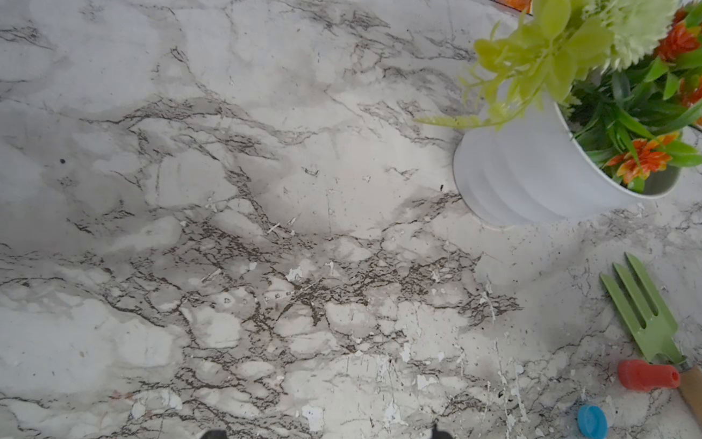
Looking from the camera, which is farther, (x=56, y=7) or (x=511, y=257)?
(x=511, y=257)

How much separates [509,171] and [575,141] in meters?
0.051

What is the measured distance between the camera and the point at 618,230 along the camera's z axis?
419 mm

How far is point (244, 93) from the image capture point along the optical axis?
279 millimetres

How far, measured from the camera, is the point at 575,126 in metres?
0.254

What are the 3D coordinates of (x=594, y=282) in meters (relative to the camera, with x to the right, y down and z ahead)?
(0.241, 0.060, 0.380)

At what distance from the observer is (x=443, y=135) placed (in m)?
0.352

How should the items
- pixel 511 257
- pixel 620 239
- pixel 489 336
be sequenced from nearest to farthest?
pixel 489 336, pixel 511 257, pixel 620 239

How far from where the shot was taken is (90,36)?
0.243 metres

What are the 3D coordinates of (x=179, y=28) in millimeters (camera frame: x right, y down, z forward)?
(-131, -135, 272)

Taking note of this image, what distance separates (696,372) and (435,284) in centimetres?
28.8

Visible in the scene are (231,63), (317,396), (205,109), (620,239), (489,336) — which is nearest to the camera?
(317,396)

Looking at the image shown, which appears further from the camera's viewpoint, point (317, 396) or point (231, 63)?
point (231, 63)

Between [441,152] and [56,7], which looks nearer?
[56,7]

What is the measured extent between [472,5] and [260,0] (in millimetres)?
246

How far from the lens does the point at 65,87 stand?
22.6 cm

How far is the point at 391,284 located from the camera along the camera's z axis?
28.3cm

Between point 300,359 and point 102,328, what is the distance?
0.397ft

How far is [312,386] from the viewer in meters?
0.235

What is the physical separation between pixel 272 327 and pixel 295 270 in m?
0.040

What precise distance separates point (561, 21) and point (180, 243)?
0.767 feet

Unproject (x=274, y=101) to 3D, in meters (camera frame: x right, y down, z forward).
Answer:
(-0.062, -0.087, 0.288)

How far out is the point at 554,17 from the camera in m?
0.178
